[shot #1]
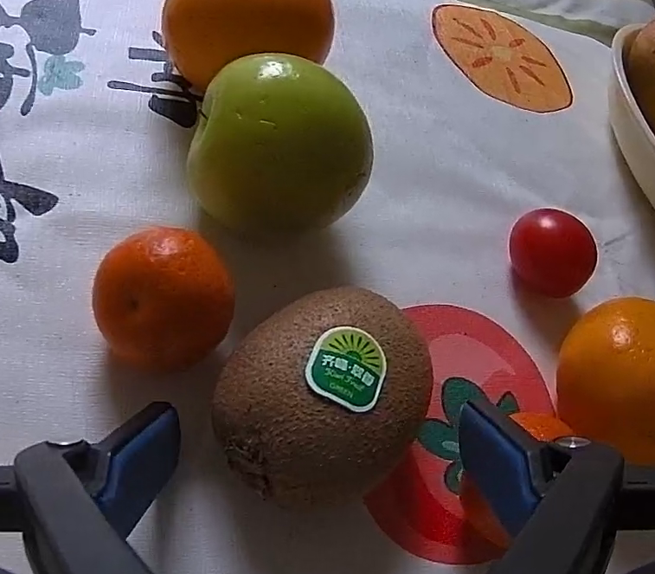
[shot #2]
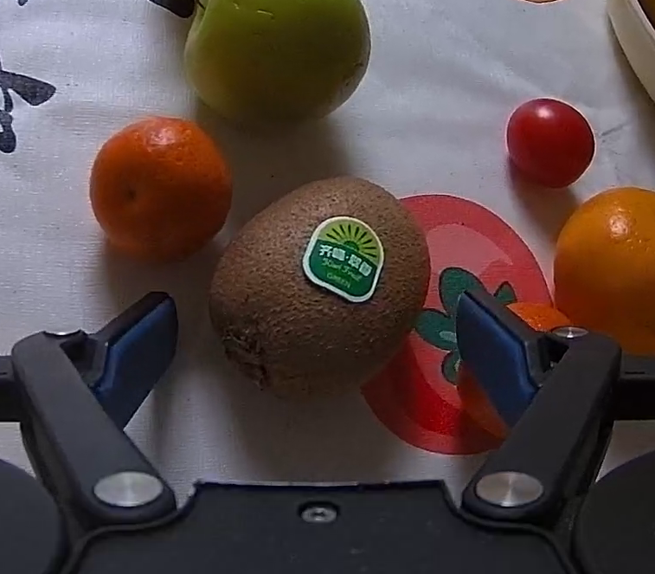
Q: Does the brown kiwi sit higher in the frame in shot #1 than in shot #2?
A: No.
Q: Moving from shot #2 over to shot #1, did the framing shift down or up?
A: Up.
